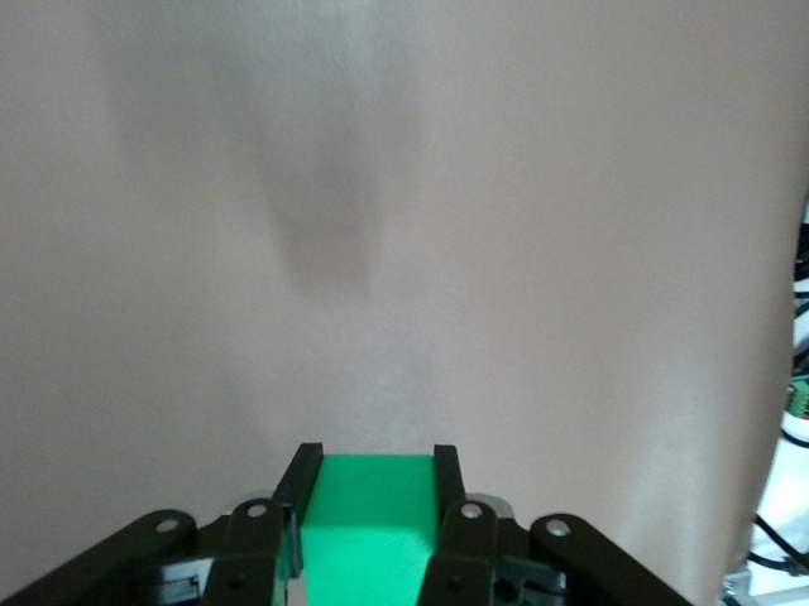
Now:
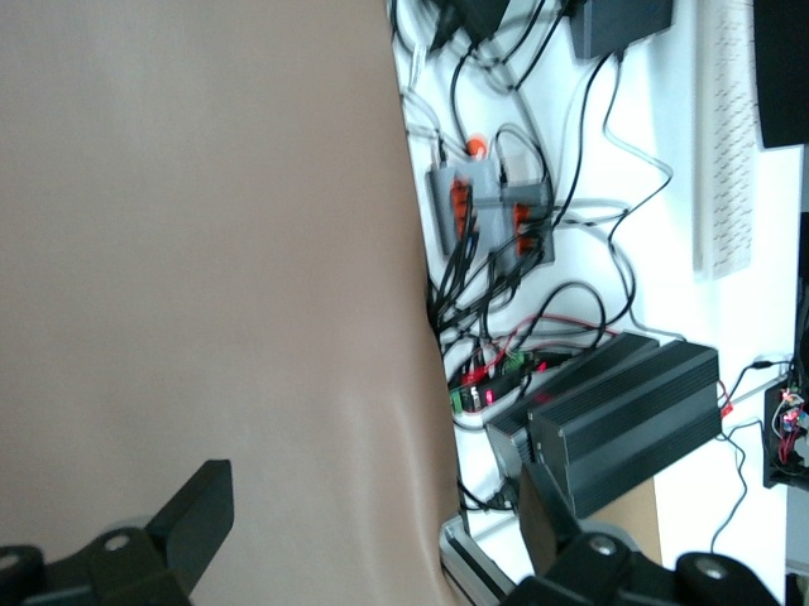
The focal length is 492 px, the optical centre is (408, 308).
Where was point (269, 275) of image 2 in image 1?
[571, 111]
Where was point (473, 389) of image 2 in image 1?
out of view
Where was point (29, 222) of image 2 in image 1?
out of view
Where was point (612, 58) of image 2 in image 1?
out of view
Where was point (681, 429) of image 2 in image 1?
out of view
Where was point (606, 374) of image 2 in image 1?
out of view
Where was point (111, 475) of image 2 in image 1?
[290, 388]
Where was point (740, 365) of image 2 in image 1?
out of view
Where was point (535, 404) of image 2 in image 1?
out of view
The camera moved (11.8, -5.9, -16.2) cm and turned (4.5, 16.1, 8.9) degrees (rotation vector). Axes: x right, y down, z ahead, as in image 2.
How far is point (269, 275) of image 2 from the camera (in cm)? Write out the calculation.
Same point in image 1: (571, 111)
Lens distortion: small
Corrected for the turn = (571, 111) rotated by (-4.5, -16.1, -8.9) degrees = (398, 151)
Disparity in x = 398 - 269 = 129 px
Pixels from centre = 398 - 408 = -10 px
Depth = (focal length × move right - pixels from centre × move ahead) / disparity = (492 × 11.8 - (-10) × (-16.2)) / 129 = (5805.6 - 162) / 129 = 5643.6 / 129 = 43.7 cm
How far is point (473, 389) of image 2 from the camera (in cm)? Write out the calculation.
Same point in image 1: out of view, so can't triangulate
Depth by eye ≈ 54.7 cm
